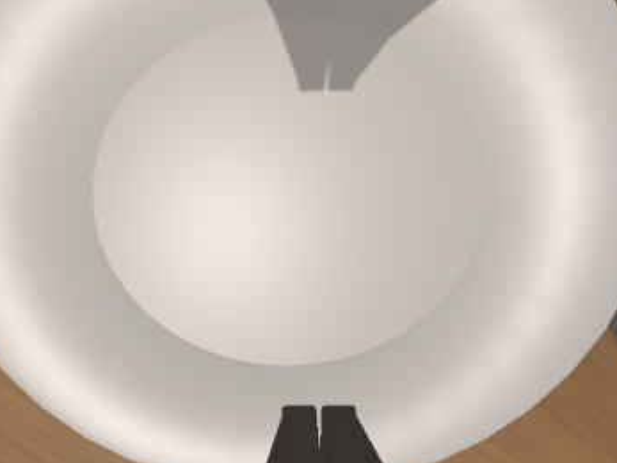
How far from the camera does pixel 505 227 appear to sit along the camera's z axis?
225 millimetres

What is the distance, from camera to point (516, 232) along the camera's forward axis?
0.225 m

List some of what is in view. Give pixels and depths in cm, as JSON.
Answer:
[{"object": "plate", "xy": [290, 155], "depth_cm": 21.4}]

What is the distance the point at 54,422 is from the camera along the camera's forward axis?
0.261 m

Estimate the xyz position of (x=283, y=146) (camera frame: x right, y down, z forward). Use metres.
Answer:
(-0.007, -0.022, 0.213)

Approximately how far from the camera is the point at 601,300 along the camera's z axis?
229 mm

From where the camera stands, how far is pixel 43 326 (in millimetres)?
228

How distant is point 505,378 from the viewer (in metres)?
0.243

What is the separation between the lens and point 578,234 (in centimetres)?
22.1

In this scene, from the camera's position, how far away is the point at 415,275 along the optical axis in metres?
0.235

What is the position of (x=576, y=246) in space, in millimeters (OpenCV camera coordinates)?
(72, 4, 223)
